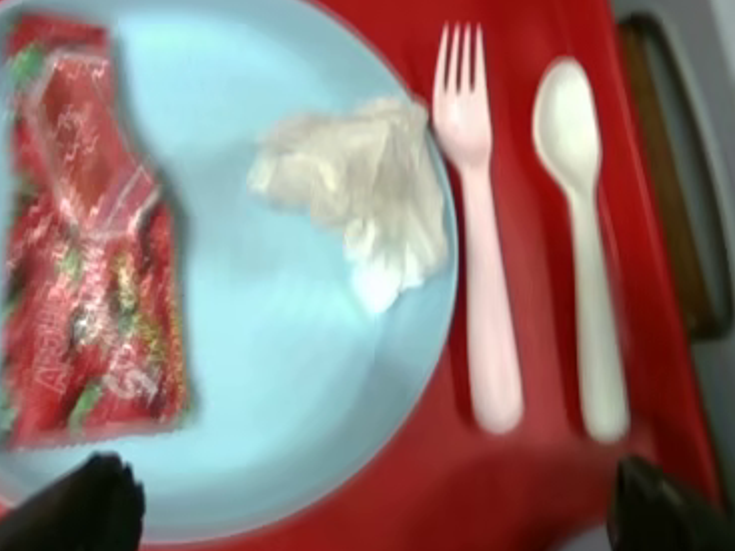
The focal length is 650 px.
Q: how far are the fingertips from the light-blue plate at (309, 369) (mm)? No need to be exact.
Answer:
The Euclidean distance from the gripper fingertips to the light-blue plate is 140 mm.
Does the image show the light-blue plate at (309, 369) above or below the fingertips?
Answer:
The light-blue plate at (309, 369) appears above the fingertips in the image.
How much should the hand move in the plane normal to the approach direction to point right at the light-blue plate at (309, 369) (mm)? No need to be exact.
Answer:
To center the light-blue plate at (309, 369) on the tool axis, the gripper moves 23 mm to the left and 66 mm down.
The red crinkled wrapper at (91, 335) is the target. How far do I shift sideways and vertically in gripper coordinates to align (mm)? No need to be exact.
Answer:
To center the red crinkled wrapper at (91, 335) on the tool axis, the gripper moves 89 mm to the left and 39 mm down.
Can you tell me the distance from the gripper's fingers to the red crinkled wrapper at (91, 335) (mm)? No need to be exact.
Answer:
The red crinkled wrapper sits 140 mm from the gripper's fingertips.
